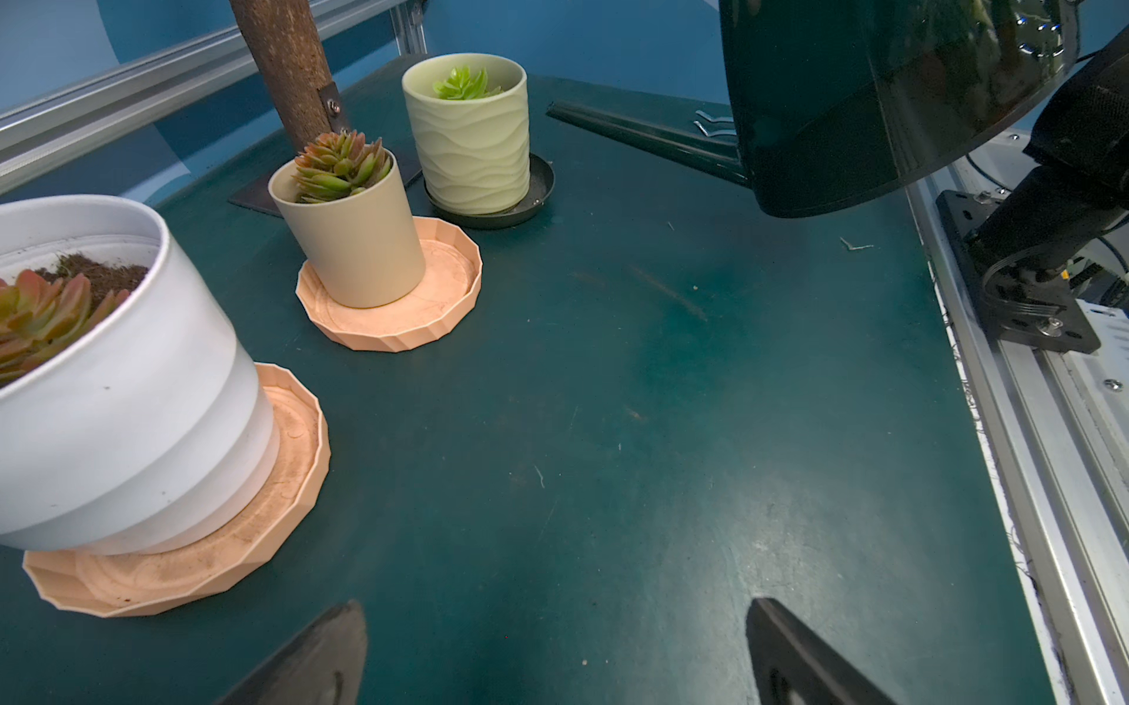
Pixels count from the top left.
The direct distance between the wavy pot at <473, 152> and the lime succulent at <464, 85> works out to 0.070 metres.
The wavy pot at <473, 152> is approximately 0.101 metres in width.
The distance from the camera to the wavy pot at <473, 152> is 0.333 metres.
